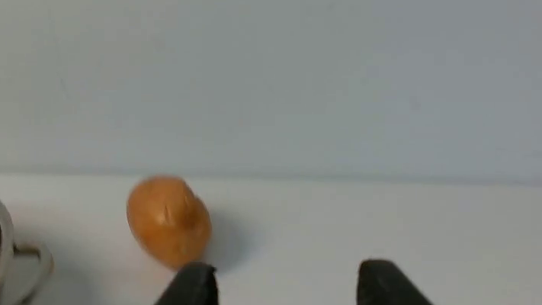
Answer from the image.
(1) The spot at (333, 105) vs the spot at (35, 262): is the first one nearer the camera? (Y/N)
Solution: N
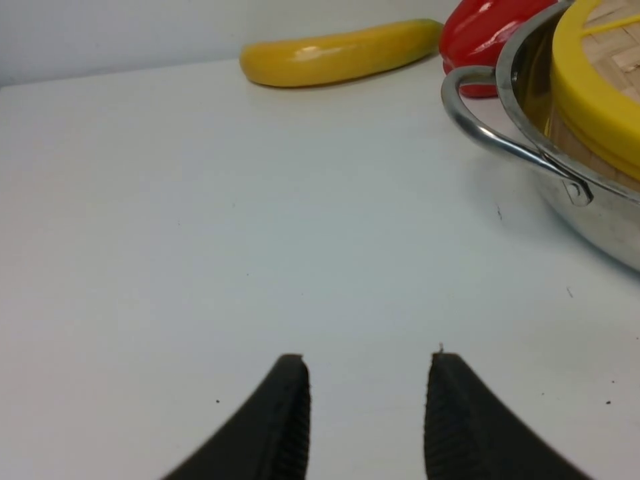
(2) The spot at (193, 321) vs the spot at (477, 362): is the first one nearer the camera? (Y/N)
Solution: N
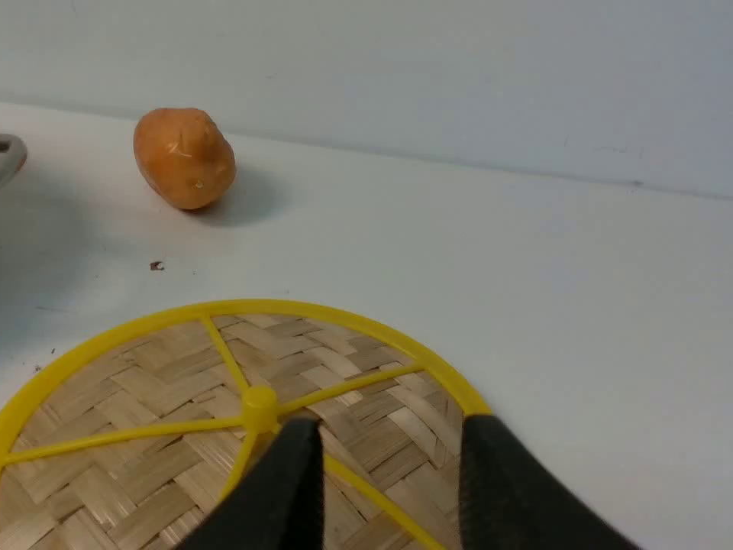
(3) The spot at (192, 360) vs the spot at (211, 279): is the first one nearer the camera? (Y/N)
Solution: Y
